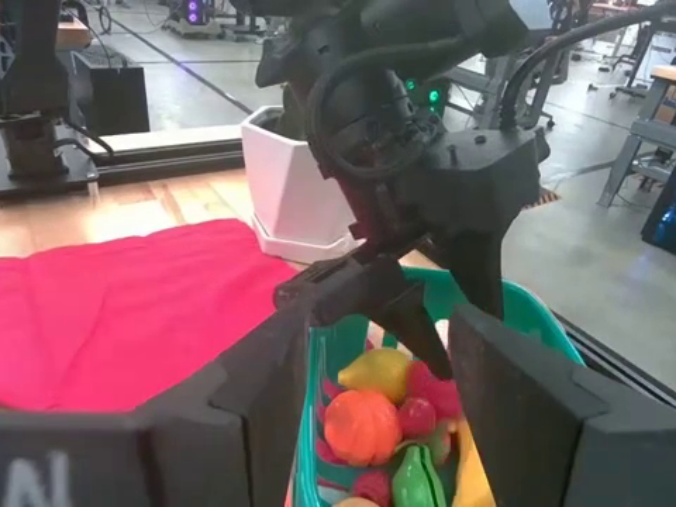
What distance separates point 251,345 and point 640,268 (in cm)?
277.6

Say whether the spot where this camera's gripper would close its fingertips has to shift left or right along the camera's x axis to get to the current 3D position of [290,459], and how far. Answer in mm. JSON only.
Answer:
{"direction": "left", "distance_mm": 19}

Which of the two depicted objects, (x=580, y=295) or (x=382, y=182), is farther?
(x=580, y=295)

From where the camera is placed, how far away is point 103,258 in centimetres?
46.1

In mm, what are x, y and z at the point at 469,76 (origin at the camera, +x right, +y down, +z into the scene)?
(1006, -1351, 3469)

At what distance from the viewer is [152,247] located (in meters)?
0.489

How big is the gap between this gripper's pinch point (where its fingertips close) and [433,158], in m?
0.140

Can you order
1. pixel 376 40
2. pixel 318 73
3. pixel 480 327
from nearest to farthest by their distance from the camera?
pixel 480 327 → pixel 376 40 → pixel 318 73

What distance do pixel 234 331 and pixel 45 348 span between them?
0.145 metres

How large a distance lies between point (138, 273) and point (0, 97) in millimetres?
257

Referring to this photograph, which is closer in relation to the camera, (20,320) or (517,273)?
(20,320)

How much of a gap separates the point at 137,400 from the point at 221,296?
12.9 centimetres

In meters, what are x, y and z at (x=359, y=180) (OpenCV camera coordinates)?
(0.012, -0.039, 0.246)

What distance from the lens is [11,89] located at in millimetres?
479

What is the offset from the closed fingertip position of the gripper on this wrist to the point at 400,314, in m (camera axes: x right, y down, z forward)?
(0.024, 0.016, 0.144)

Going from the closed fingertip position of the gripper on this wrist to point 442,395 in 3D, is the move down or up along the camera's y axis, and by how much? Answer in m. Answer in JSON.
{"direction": "down", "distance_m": 0.079}

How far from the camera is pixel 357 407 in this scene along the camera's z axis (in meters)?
0.301

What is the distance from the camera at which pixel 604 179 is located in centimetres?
343.4

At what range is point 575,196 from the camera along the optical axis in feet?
10.220

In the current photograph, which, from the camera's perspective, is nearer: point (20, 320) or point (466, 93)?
point (20, 320)

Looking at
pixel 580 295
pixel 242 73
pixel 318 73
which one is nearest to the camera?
pixel 318 73

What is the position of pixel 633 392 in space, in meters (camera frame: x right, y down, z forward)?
(0.043, 0.020, 0.065)

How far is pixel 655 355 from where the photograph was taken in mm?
1792

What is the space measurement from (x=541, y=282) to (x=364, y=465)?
6.868ft

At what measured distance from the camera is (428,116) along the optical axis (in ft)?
0.817

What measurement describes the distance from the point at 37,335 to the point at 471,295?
33.7 cm

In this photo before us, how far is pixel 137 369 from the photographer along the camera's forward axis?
1.147 feet
